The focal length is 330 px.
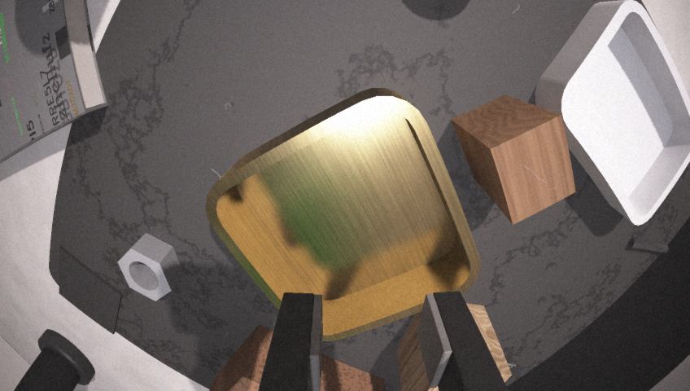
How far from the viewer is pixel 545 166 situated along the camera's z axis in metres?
0.112

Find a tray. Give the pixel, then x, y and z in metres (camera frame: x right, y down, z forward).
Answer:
(348, 214), at (0.002, 0.011, 0.180)

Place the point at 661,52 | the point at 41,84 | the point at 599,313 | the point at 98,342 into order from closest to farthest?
the point at 661,52 → the point at 41,84 → the point at 599,313 → the point at 98,342

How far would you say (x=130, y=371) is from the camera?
27.8 cm

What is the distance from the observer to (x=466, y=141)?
146 millimetres

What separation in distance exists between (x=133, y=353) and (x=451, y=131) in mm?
353

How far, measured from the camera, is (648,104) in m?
0.142

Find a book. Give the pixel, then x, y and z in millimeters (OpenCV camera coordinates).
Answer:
[45, 70], at (-179, -75, 125)

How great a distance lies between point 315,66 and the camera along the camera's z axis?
5.89 inches

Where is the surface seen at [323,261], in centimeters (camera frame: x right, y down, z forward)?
(-1.3, 4.0, 19.4)

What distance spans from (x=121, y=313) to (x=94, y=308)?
0.034 m

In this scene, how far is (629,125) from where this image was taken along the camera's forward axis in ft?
0.489

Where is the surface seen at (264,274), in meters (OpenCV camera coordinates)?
(-0.042, 0.042, 0.165)

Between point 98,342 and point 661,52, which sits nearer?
point 661,52

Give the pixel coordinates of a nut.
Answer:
(157, 261)

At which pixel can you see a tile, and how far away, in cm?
(88, 291), 22.1 cm

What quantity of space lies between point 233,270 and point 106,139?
4.73 inches

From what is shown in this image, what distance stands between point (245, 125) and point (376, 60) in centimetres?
7.5

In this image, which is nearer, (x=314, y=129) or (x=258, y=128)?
(x=314, y=129)

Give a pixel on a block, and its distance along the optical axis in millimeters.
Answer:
(517, 155), 111 millimeters

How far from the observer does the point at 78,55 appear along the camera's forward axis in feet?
0.428

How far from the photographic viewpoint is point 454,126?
0.159m
